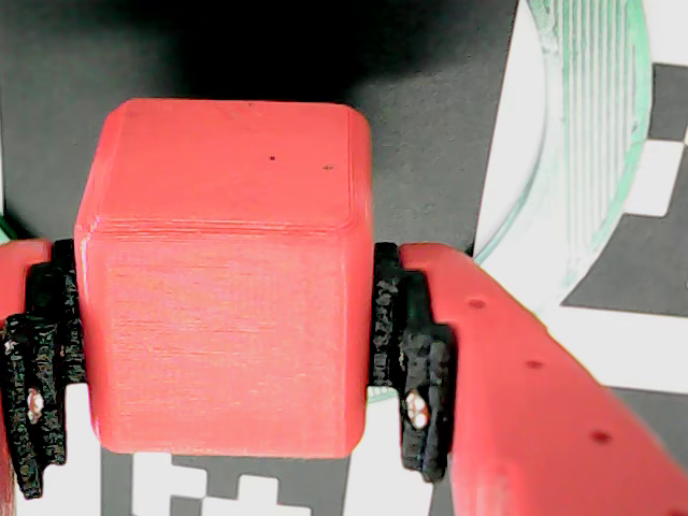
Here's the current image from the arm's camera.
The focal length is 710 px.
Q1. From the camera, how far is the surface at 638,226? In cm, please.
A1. about 7.4 cm

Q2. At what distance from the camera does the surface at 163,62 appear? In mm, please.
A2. about 66 mm

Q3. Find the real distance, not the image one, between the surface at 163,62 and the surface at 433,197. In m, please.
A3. about 0.030 m

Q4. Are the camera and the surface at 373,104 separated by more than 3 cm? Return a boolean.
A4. true

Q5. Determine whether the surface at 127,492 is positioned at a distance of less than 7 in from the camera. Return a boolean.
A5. true

